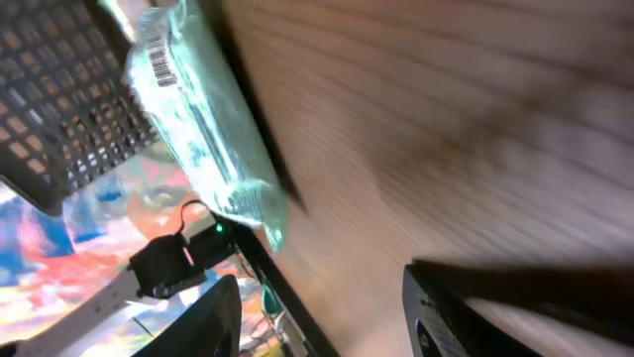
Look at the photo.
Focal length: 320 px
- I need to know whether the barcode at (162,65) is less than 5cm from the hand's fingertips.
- No.
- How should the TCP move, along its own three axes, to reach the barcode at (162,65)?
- Left 5.7cm, then up 5.9cm, then forward 5.5cm.
